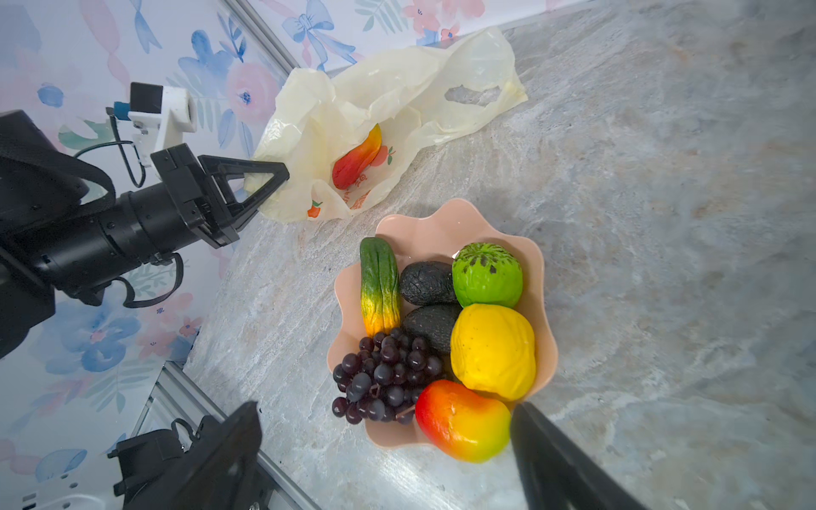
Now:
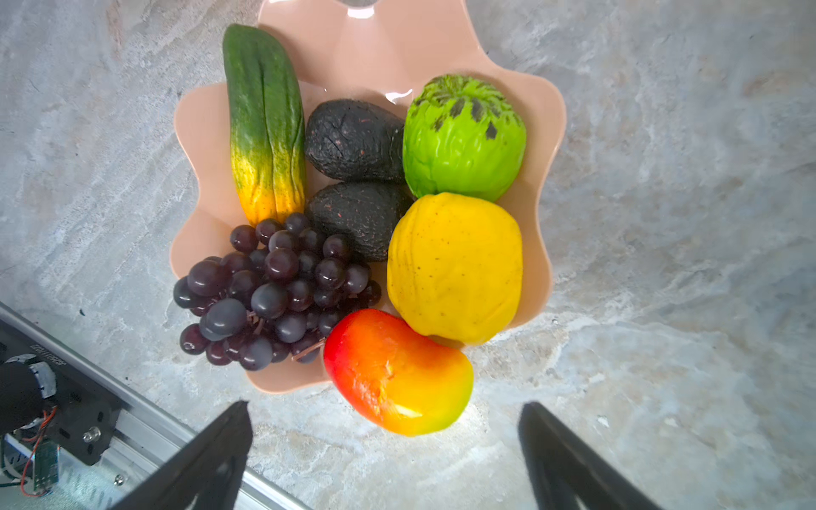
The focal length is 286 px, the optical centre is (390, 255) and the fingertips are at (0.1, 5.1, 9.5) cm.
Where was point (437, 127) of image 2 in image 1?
[465, 271]
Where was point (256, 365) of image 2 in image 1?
[376, 416]
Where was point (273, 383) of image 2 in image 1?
[385, 440]
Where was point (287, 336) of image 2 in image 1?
[393, 401]
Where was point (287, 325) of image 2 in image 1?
[393, 393]
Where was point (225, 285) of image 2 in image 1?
[359, 368]
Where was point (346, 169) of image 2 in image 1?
[423, 298]
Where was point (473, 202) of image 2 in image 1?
[490, 306]
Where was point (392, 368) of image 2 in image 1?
[454, 409]
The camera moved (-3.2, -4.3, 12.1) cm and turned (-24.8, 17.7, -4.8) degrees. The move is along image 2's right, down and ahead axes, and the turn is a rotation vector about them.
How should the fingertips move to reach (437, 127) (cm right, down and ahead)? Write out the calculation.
Same point in image 1: (465, 271)
Lens distortion: small
With the camera's turn undone = (465, 271) rotated by (24.8, -17.7, 4.8) degrees = (379, 145)
Shift in x = 379 − 437 = -58 px
Pixels from centre = 379 − 390 = -11 px
Depth = (focal length × move right − pixels from centre × move ahead) ÷ shift = (286 × (-3.2) − (-11) × 12.1) ÷ (-58) = (-915.2 − (-133.1)) ÷ (-58) = -782.1 ÷ (-58) = 13.5 cm
Right of the camera ≈ 2.2 cm
Down from the camera ≈ -5.6 cm
From the fingertips = (right, down, depth) − fingertips = (2.2, -5.6, 13.5) − (0.1, 5.1, 9.5) = (2.1, -10.7, 4.0) cm
Is that point where the fingertips would close? no
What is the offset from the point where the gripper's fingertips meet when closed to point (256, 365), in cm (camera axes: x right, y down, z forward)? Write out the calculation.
Same point in image 1: (376, 416)
Lens distortion: small, but non-square pixels can throw off triangulation
Depth by eye ≈ 15.6 cm
Right of the camera ≈ -7.3 cm
Down from the camera ≈ 5.6 cm
From the fingertips = (right, down, depth) − fingertips = (-7.3, 5.6, 15.6) − (0.1, 5.1, 9.5) = (-7.4, 0.5, 6.1) cm
Is that point where the fingertips would close? no
